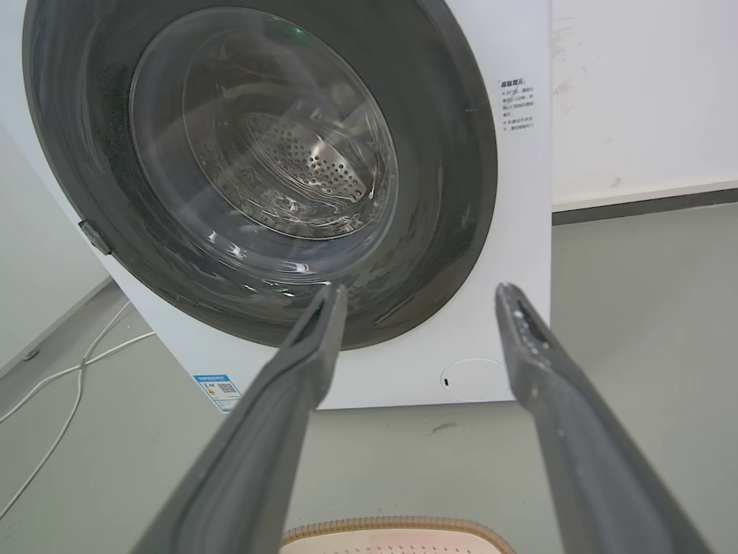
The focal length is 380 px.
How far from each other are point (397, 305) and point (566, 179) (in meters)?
0.760

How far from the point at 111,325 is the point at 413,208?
1.282 metres

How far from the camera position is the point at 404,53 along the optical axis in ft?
0.993

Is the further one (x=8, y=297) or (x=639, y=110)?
(x=8, y=297)

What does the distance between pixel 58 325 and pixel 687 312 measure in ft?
5.844

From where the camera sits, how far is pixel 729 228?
826 millimetres

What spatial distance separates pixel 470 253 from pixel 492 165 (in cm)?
9.7

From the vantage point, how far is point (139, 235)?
19.72 inches

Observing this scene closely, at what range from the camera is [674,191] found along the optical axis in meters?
0.913

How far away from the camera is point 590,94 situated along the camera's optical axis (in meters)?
0.824

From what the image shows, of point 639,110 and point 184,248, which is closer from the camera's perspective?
point 184,248

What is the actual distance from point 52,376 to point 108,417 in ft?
1.216

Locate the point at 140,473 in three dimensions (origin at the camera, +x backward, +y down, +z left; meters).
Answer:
(-0.773, 0.384, 0.447)

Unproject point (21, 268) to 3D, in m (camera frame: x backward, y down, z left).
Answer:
(-1.197, -0.024, 1.037)

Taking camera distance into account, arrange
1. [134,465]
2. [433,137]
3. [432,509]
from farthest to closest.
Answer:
[134,465] → [432,509] → [433,137]

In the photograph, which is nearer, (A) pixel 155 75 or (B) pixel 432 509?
(A) pixel 155 75

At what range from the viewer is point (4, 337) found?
117.0 centimetres

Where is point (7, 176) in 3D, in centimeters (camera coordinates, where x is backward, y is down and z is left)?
(-113.8, -28.8, 103.7)

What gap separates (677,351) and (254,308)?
2.399 ft

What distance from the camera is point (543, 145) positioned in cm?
36.4

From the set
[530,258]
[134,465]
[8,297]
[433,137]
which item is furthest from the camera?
[8,297]

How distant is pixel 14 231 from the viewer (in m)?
1.173

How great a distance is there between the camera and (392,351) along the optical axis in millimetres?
593
